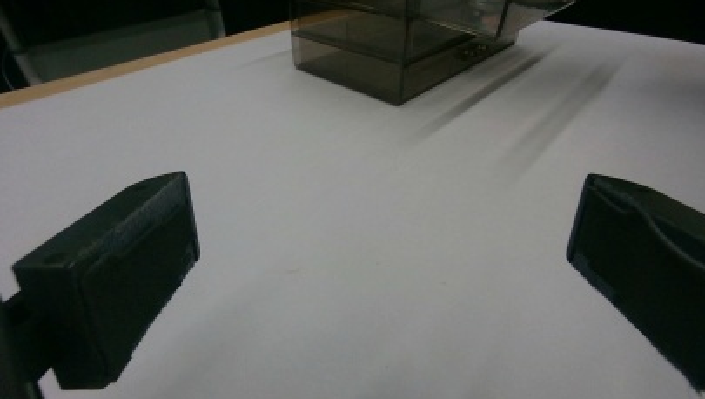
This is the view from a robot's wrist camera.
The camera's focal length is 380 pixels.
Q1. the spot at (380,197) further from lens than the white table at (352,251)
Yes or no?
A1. yes

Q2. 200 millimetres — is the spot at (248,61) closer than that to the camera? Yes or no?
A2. no

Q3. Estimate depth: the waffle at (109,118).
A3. No waffle in view, so I can't say.

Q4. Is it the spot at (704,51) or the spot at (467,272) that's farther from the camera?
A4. Between the spot at (704,51) and the spot at (467,272), the more distant from the lens is the spot at (704,51).

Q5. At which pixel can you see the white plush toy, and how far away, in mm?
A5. The camera can't see the white plush toy from here.

